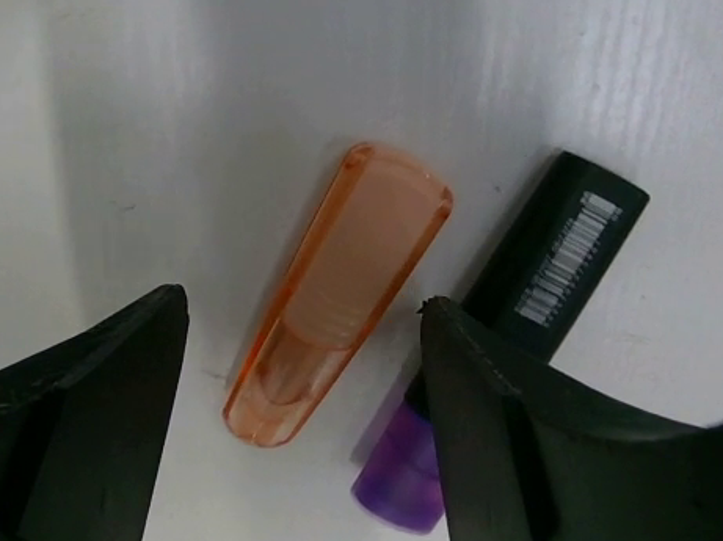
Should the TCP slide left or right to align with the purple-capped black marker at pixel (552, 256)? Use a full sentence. Horizontally, the purple-capped black marker at pixel (552, 256) is offset from the gripper to the right.
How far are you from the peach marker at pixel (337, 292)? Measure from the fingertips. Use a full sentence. Right now, the peach marker at pixel (337, 292) is 1.2 cm from the gripper tips.
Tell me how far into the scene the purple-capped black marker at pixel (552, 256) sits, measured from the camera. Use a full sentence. From the viewpoint of this photo, the purple-capped black marker at pixel (552, 256) is 14.0 cm away.
